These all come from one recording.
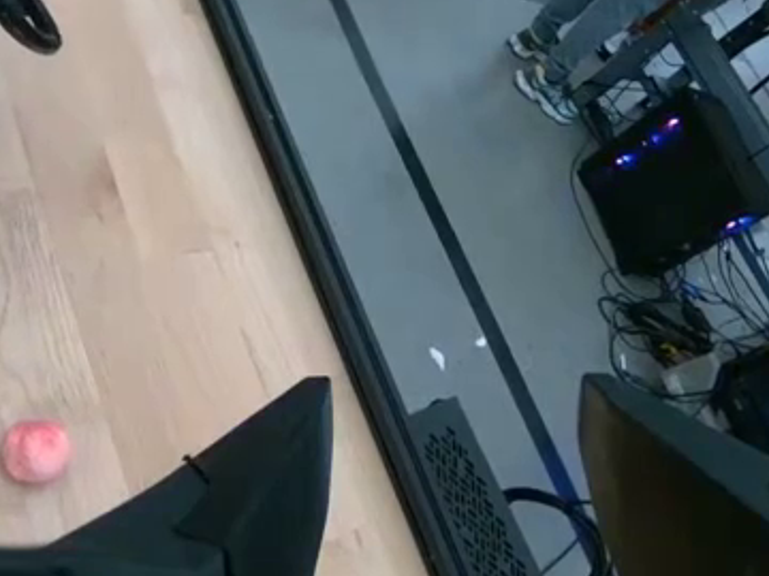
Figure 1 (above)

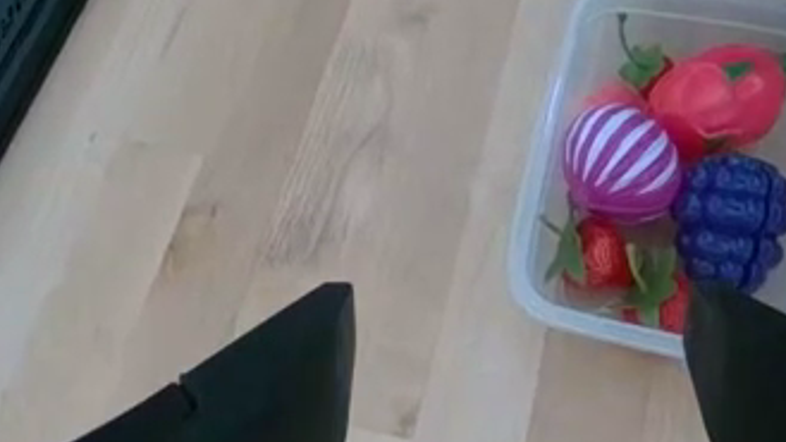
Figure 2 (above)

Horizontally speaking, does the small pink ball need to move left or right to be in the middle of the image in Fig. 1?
right

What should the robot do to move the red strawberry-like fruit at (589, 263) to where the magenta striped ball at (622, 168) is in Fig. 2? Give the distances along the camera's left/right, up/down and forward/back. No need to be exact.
right by 1 cm / up by 4 cm / back by 1 cm

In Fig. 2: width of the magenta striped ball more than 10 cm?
nope

